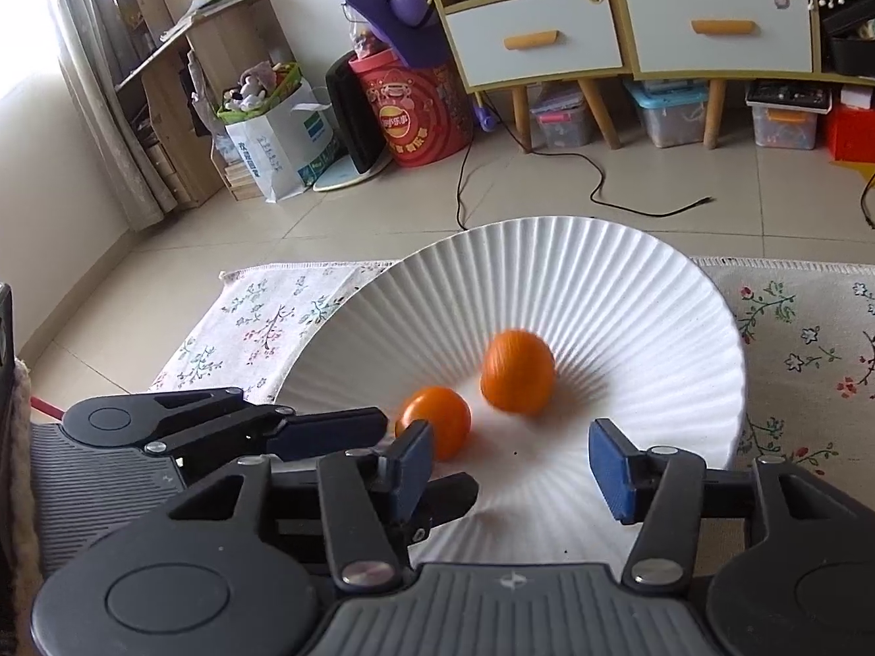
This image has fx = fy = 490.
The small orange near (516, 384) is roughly 3.1 cm across.
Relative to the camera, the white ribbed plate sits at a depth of 20.3 cm.
